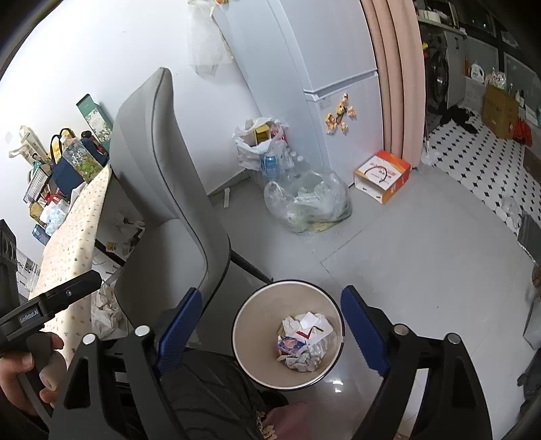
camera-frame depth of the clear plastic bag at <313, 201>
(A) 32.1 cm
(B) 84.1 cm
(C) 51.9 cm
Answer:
B
